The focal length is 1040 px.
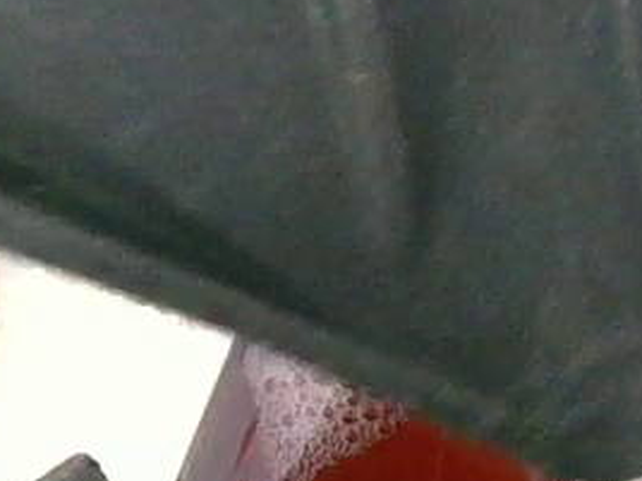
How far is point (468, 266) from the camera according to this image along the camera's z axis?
7.8 centimetres

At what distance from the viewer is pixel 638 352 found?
0.279ft

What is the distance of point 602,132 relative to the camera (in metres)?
0.076

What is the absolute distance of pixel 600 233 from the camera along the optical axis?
0.262ft

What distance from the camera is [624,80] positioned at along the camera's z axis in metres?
0.075

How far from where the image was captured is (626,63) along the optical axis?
0.245 ft
